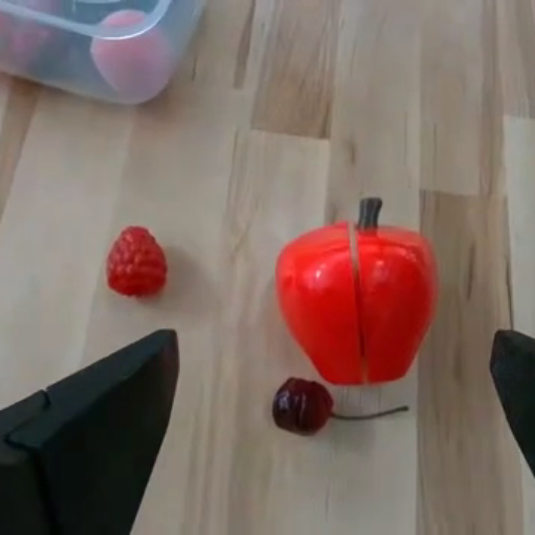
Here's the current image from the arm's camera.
Would turning the camera right swing it toward or away from the red apple-like toy? Answer: Toward
Suppose a robot must pull the red apple-like toy, not push it, so it lines up with the image centre. Which side of the red apple-like toy should the gripper hold, left or right? Answer: Left
